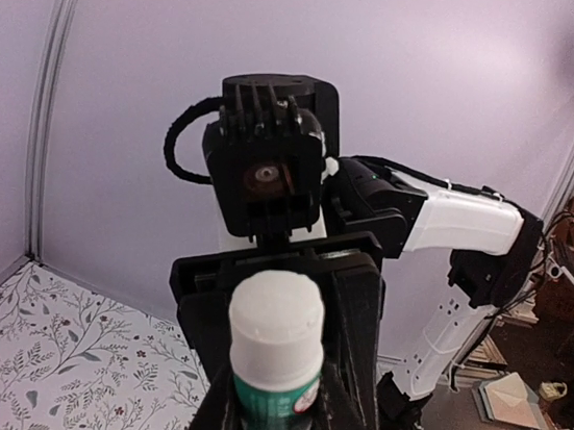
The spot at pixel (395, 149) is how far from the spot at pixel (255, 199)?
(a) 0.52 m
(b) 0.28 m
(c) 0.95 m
a

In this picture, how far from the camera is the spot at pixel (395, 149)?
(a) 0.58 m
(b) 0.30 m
a

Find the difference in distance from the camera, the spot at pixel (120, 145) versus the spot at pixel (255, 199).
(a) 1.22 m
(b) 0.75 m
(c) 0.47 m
c

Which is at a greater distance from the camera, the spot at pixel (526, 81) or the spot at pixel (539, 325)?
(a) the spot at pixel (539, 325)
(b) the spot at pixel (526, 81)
a

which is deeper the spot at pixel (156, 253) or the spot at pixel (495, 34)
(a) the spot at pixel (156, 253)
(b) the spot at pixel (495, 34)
a

